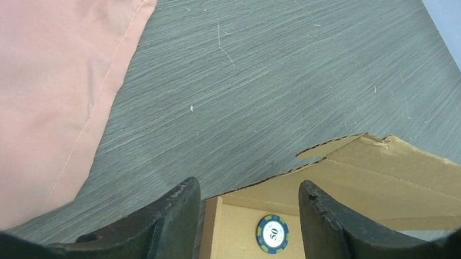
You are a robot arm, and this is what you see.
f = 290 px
[request] For alignment with the poker chip located at (271, 228), is a rightward move of the end effector required?
[reply] yep
[request] how much further forward from the fingertips to the poker chip located at (271, 228)
I need it in centimetres. A rough figure will do.
[reply] The poker chip located at (271, 228) is 5 cm ahead.
[request] Does the ray from the fingers go within 5 cm of the box located at (401, 185)?
[reply] nope
[request] Tell me the along-axis distance from the gripper's tips to the box located at (401, 185). I need it in centimetres. A rough figure will do.
[reply] About 2 cm along the axis.
